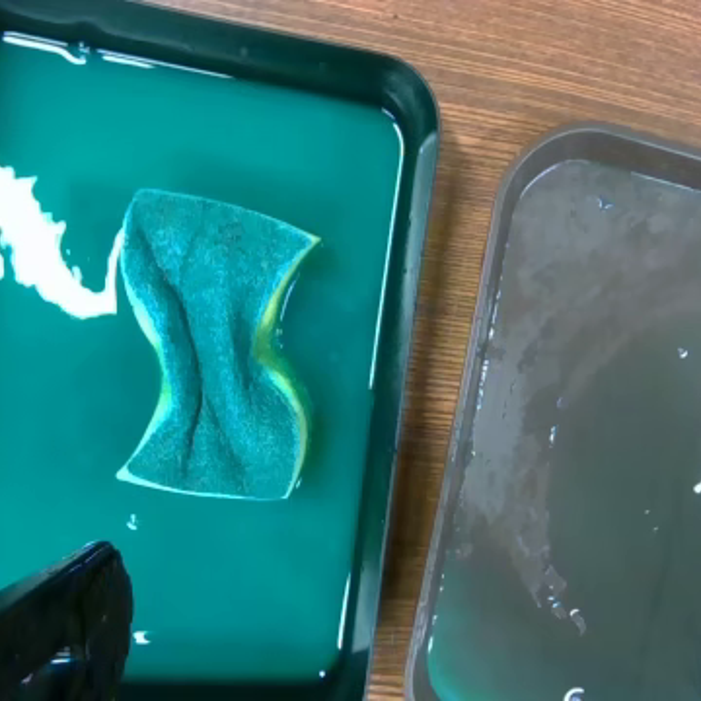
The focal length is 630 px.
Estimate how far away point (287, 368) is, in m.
0.26
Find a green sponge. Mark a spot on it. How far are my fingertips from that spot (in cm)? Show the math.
Where the fingertips would meet: at (439, 576), depth ≈ 9.5 cm
Green sponge: at (213, 256), depth ≈ 23.3 cm
Ahead = object depth - fingertip depth = 23.3 - 9.5 = 13.8 cm
Right of the fingertips ≈ -8.5 cm
Down from the fingertips ≈ -7.0 cm
Distance = sqrt(ahead^2 + right^2 + down^2) = sqrt(13.8^2 + (-8.5)^2 + (-7.0)^2) = 17.7 cm
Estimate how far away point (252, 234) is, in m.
0.24
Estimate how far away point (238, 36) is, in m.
0.24
